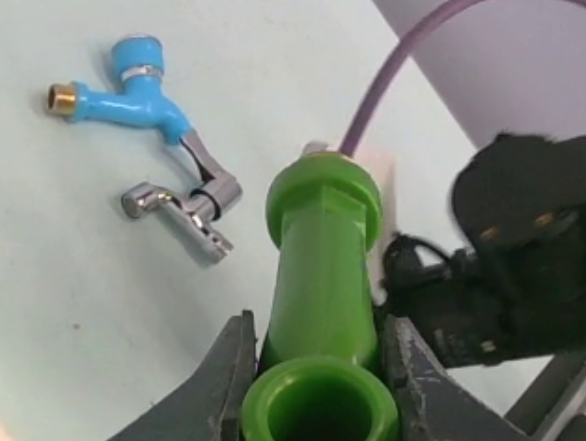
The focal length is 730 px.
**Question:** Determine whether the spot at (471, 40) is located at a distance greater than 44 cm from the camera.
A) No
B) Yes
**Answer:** B) Yes

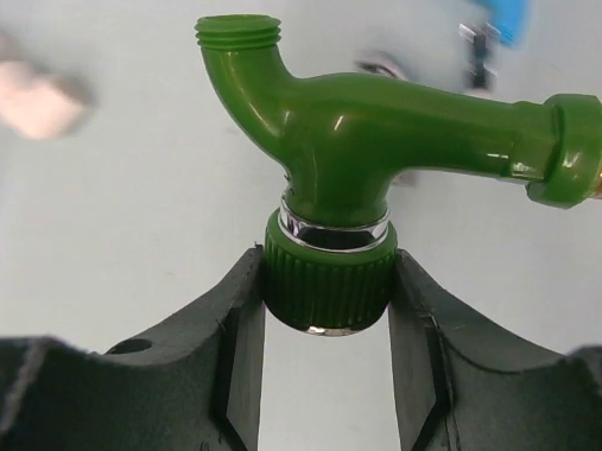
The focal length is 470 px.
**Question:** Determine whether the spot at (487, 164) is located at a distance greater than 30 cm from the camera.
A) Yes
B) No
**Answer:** B) No

